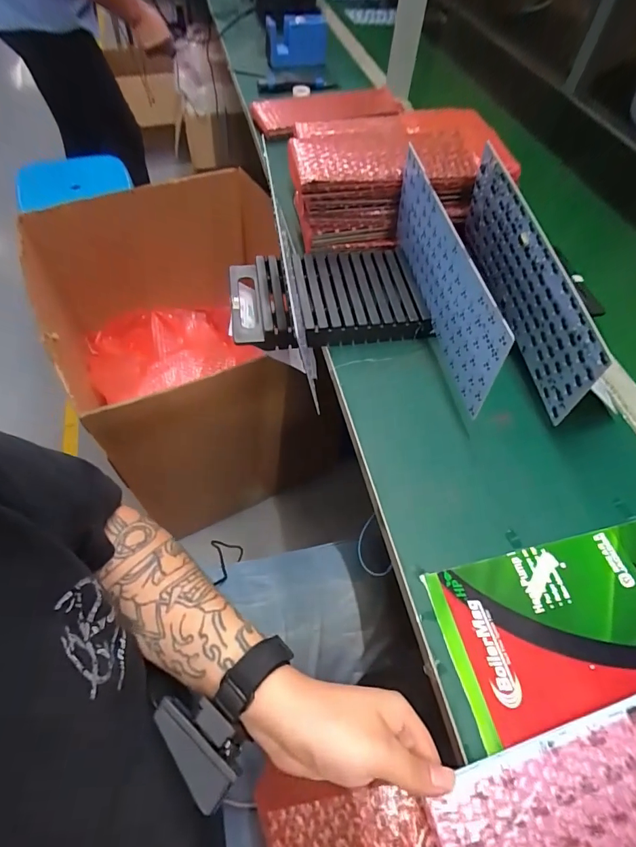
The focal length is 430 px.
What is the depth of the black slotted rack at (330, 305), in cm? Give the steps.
Endpoints: (230, 305), (418, 291)
True span ≈ 23.7 cm
Span in the image = √((418 − 230)² + (305 − 291)²) = 189 px
Depth = focal length × true span / span in the image = 430 × 23.7 / 189 = 53.9 cm
